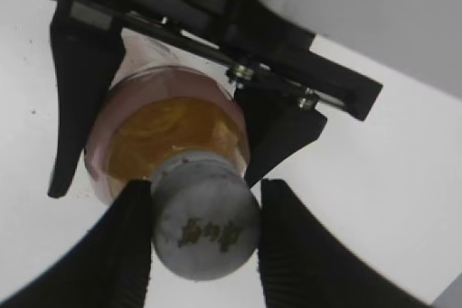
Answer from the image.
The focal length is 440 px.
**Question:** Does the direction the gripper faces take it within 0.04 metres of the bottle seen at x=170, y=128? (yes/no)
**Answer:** Yes

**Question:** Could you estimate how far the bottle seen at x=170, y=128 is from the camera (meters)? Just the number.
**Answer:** 0.137

